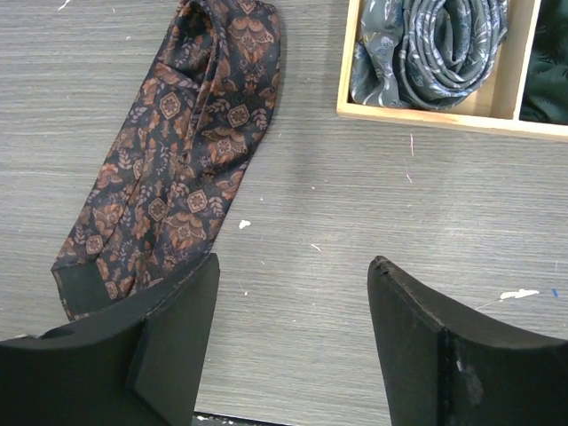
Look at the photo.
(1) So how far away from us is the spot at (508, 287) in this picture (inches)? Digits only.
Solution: 11.9
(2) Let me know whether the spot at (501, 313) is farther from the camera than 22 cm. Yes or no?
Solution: yes
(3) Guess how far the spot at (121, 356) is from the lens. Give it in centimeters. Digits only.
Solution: 7.0
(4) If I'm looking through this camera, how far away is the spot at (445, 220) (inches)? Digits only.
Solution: 12.0
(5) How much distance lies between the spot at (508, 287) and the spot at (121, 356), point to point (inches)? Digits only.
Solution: 12.5
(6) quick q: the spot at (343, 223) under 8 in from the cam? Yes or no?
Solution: no
